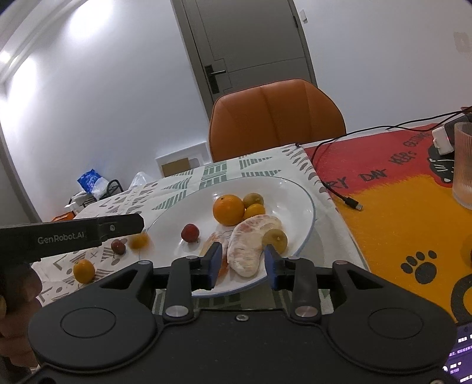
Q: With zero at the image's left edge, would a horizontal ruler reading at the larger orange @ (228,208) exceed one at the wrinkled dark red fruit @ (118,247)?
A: yes
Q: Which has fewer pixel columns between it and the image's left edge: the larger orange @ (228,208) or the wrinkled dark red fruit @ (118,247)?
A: the wrinkled dark red fruit
